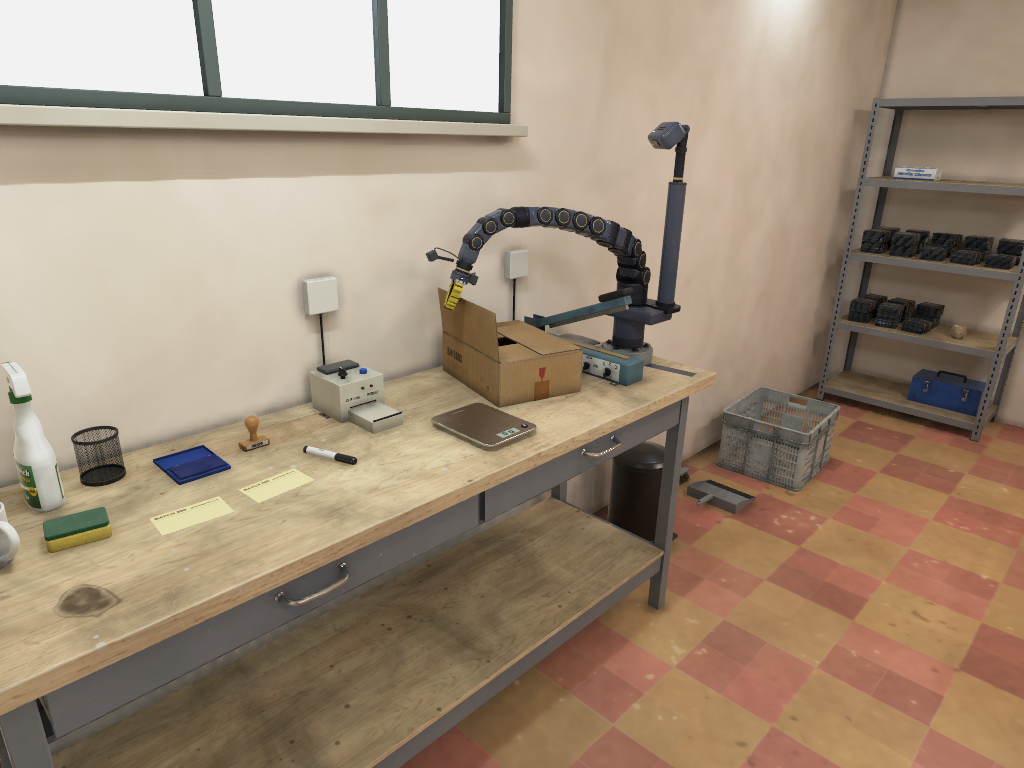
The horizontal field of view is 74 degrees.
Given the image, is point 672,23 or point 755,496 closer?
point 672,23

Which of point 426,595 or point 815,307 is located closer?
point 426,595

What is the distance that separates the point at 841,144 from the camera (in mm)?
3930

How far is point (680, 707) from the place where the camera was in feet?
6.515

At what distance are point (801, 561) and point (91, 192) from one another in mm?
2625

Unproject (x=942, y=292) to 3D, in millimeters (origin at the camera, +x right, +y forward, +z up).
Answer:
(2634, 4158, 560)

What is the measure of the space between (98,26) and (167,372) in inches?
27.18

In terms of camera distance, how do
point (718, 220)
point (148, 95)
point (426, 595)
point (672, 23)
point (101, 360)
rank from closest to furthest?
point (148, 95), point (101, 360), point (426, 595), point (672, 23), point (718, 220)

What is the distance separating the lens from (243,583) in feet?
3.551

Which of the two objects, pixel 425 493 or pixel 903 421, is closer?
pixel 425 493

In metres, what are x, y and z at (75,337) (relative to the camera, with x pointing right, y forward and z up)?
(-0.883, 1.376, 0.094)

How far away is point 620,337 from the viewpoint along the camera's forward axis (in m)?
2.157

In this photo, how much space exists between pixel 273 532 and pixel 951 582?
2.551 metres

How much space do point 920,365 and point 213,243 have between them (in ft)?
14.180

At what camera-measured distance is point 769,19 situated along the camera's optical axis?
2.998 metres

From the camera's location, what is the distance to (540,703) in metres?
1.988

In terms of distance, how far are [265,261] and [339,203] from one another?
0.245 meters

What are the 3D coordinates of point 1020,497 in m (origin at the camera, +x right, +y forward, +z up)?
(2.412, 3.224, -0.538)

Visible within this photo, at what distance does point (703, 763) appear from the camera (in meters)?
1.809

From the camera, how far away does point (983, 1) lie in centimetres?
370.4

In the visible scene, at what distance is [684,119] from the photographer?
272.5 centimetres

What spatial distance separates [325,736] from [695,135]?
252.0 cm

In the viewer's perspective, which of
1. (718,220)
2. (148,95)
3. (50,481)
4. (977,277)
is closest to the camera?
(50,481)
